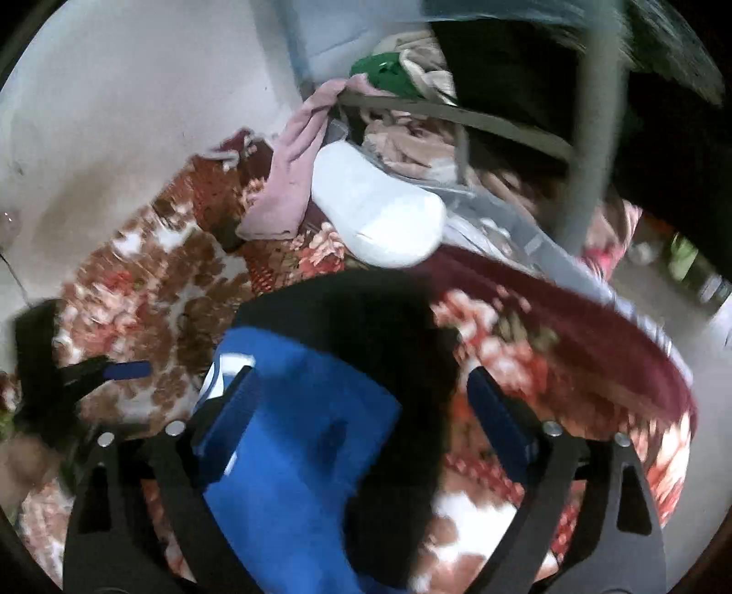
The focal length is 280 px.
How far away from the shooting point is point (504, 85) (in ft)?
0.929

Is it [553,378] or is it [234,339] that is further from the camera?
[234,339]

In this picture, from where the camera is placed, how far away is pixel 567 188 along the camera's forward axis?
0.964 feet

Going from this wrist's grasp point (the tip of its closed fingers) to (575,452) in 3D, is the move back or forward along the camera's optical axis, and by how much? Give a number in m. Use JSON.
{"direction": "back", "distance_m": 0.075}

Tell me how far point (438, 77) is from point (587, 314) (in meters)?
0.610

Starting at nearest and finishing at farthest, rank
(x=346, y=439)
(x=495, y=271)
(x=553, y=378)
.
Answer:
(x=346, y=439), (x=553, y=378), (x=495, y=271)

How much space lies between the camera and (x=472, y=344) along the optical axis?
294 mm

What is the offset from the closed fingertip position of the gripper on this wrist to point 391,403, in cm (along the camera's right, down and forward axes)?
(1.7, 4.0, 6.3)

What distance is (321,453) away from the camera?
6.78 inches

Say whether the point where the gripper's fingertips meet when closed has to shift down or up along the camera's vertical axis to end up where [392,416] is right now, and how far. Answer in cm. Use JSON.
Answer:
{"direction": "down", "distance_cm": 4.8}

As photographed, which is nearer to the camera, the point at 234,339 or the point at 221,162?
the point at 234,339

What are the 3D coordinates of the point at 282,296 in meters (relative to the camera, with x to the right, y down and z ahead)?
(-0.089, 0.000, 0.291)

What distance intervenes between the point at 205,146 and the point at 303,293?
769mm

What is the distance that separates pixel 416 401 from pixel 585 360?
186 millimetres

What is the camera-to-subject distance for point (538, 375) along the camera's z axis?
0.240m

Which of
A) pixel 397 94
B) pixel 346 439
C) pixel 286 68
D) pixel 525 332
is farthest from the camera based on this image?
pixel 286 68

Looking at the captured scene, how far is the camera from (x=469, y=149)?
407mm

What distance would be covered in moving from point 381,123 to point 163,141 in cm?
66.7

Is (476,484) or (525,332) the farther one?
(525,332)

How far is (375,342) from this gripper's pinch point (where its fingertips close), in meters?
0.098

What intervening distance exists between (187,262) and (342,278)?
487 millimetres

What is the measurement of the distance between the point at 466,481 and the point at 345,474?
0.126 metres

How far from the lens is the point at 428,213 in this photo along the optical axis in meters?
0.385

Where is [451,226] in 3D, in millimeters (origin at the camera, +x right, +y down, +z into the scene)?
(127, -105, 401)

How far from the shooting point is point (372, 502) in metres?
0.153

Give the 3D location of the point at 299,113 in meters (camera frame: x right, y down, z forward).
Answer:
(-0.164, -0.452, 0.577)

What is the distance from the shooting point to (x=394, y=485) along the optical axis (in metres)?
0.160
